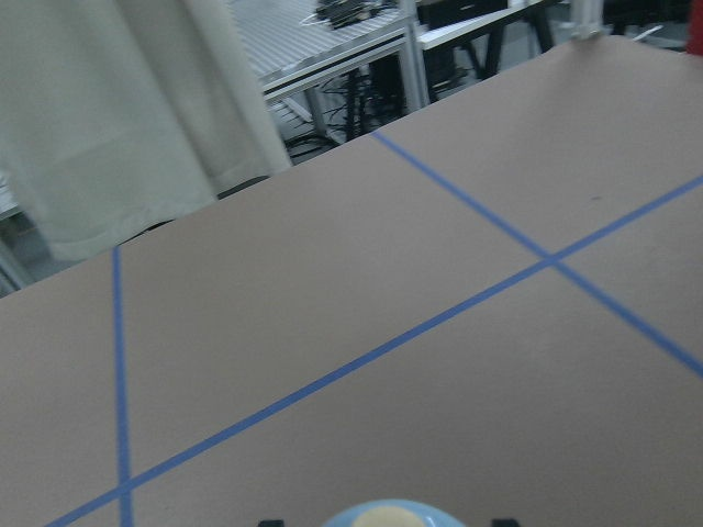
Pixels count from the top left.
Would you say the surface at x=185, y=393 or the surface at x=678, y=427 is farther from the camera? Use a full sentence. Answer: From the camera's viewpoint, the farther of the surface at x=185, y=393 and the surface at x=678, y=427 is the surface at x=185, y=393.
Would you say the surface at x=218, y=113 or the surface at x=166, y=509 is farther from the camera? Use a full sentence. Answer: From the camera's viewpoint, the farther of the surface at x=218, y=113 and the surface at x=166, y=509 is the surface at x=218, y=113.
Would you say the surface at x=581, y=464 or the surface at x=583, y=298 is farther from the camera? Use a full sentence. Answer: From the camera's viewpoint, the farther of the surface at x=581, y=464 and the surface at x=583, y=298 is the surface at x=583, y=298.
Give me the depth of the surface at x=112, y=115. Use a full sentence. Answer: Measured from the camera, the surface at x=112, y=115 is 45 inches away.
